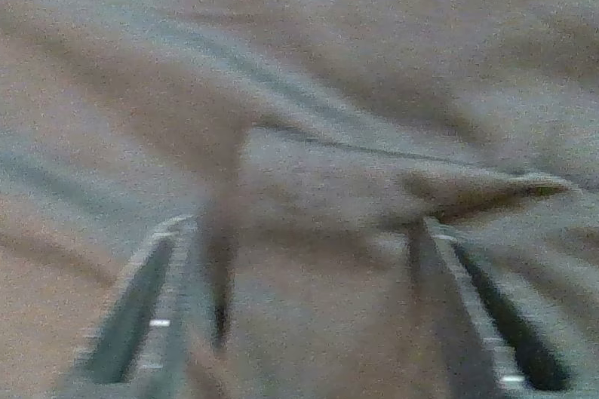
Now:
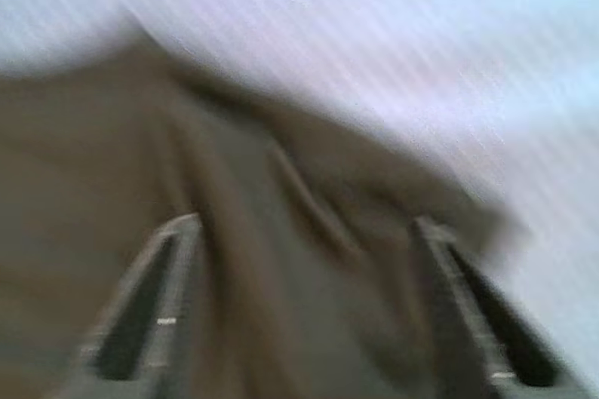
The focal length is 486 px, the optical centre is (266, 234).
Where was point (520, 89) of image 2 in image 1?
out of view
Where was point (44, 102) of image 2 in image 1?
out of view
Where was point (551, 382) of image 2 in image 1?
on the gripper
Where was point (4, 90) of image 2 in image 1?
out of view
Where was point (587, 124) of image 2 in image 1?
out of view
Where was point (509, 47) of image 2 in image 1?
out of view
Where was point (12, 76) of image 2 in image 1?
out of view
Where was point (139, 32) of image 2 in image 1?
out of view
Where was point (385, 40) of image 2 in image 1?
out of view
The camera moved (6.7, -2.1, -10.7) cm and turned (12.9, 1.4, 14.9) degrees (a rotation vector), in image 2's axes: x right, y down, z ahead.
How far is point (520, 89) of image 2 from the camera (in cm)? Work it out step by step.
Match in image 1: out of view, so can't triangulate
Estimated depth ≈ 18.3 cm
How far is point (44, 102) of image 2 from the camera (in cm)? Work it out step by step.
Match in image 1: out of view, so can't triangulate
Estimated depth ≈ 22.5 cm
